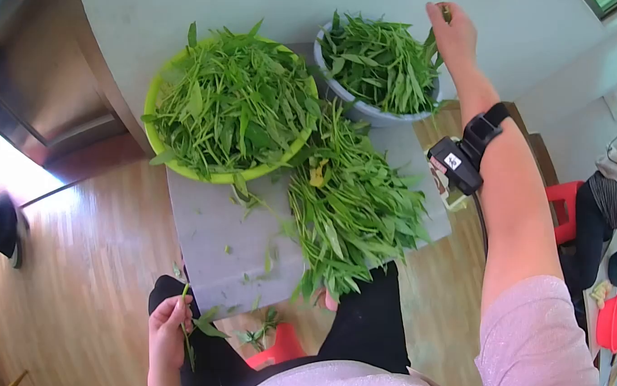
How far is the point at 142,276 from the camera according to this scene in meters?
0.800

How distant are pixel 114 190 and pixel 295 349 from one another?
829mm

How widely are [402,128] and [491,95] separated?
1.258 ft

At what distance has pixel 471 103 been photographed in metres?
0.273

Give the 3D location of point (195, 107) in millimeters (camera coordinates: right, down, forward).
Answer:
(-162, -117, 355)

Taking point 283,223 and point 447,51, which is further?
point 283,223

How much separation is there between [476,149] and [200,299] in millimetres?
481

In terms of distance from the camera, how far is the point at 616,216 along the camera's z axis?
675 mm

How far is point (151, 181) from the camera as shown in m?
0.937

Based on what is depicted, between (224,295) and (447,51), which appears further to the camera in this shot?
(224,295)

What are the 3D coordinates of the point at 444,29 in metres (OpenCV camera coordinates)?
(0.170, -0.221, 0.289)

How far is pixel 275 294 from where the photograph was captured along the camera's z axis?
0.473 metres

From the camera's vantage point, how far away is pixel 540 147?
57.39 inches

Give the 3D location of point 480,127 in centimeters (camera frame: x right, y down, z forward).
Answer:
(18.7, -7.5, 25.9)

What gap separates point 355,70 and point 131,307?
3.107 feet

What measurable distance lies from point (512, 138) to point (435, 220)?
38.1cm

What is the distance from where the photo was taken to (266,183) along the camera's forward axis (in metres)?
0.529

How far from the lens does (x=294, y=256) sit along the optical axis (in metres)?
0.510

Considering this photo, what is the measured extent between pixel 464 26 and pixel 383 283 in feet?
1.573

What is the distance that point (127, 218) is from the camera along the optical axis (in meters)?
0.827
